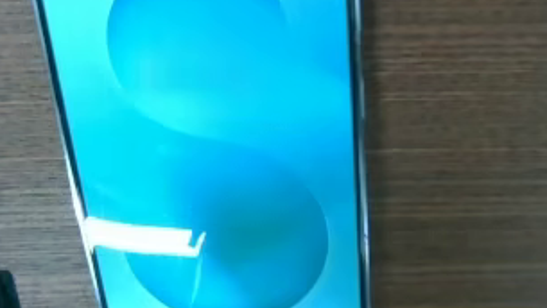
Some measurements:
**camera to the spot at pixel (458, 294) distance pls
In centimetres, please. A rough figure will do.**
16

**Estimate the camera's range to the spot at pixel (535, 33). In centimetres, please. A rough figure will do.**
13

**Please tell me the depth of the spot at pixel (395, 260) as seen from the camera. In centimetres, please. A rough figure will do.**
16

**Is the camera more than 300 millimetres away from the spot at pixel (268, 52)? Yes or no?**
No.

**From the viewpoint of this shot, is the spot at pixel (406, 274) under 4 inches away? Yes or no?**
No.

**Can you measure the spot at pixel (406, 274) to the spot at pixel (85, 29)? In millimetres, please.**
103

